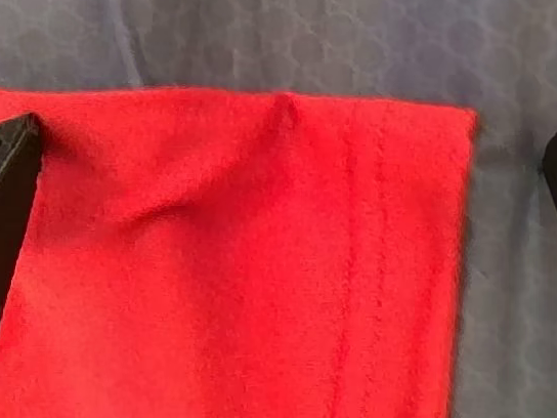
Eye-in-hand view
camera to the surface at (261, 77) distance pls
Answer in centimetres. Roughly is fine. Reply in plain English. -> Maybe 12 centimeters.
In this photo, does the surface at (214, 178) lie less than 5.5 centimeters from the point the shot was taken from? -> No.
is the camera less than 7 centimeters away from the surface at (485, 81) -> No.
